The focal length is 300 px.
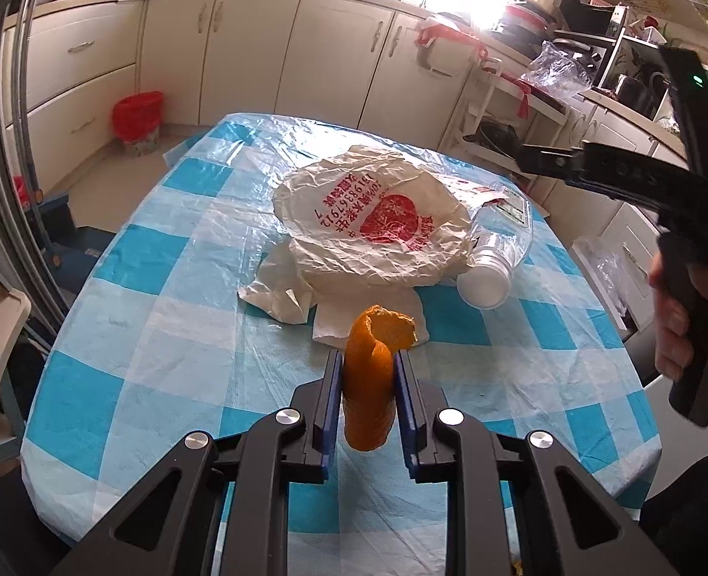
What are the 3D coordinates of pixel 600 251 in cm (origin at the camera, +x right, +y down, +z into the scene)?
(68.8, -9.8, 63.3)

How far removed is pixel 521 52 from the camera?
38.88 inches

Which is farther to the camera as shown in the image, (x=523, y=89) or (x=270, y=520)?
(x=523, y=89)

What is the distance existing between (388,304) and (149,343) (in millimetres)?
140

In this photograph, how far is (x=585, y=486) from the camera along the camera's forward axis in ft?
0.14

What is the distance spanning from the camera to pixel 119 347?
0.12 m

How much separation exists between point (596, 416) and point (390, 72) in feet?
4.02

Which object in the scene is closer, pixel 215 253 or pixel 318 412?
pixel 318 412

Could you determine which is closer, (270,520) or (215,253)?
(270,520)

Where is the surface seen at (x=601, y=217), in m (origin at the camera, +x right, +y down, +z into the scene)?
(0.761, -0.216, 0.680)

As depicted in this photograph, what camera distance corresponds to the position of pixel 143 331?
13.3 cm

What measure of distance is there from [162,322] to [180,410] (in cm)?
5.3

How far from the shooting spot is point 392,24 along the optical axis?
0.80m

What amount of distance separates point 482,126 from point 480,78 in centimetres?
20.5

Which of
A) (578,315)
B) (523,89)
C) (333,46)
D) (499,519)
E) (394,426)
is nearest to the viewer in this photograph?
(499,519)

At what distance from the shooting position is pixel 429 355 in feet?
0.58

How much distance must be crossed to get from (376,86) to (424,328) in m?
1.16

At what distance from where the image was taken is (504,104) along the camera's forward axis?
917 mm

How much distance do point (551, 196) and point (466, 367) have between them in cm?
108.1

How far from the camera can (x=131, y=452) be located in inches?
3.60

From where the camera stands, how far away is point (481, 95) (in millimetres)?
856

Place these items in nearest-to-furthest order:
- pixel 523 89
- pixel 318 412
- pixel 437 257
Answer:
pixel 318 412, pixel 437 257, pixel 523 89

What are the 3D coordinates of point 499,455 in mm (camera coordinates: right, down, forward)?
(37, 44, 63)
